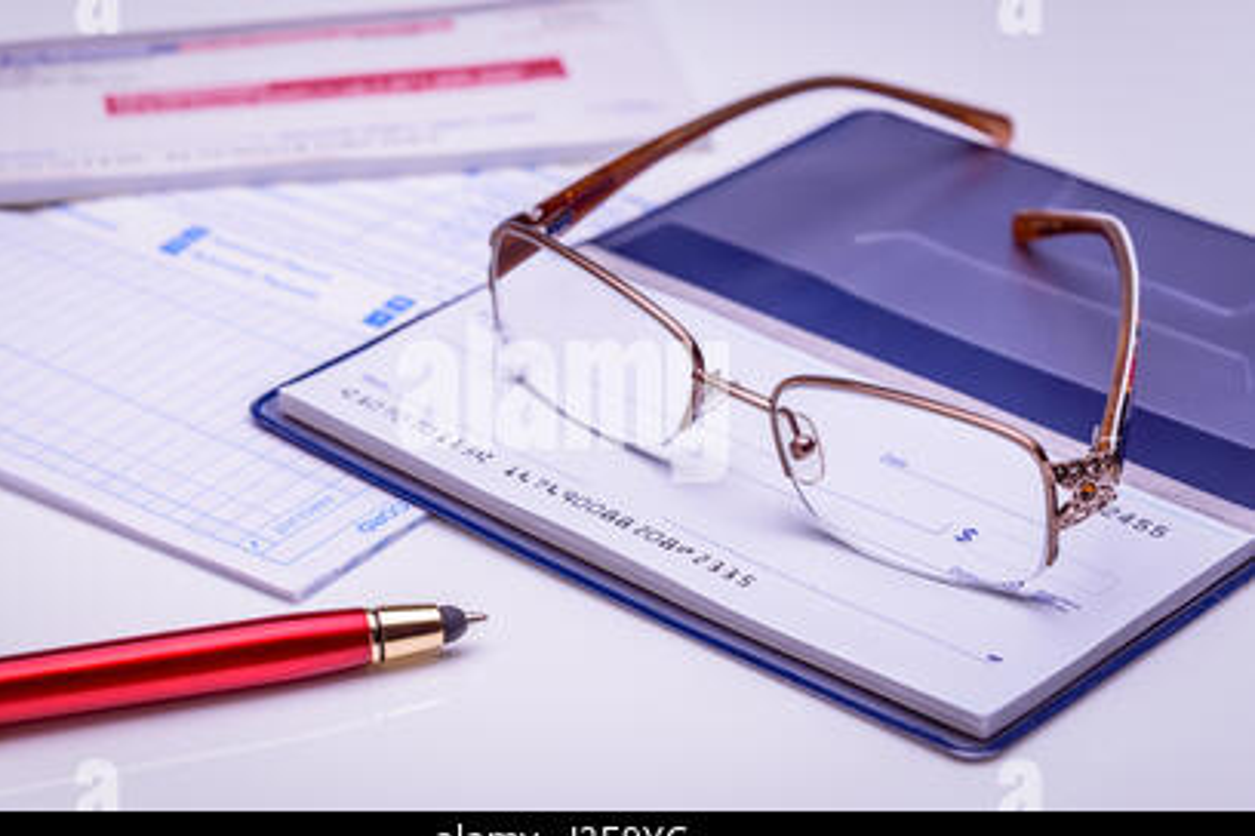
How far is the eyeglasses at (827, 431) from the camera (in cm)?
58.9
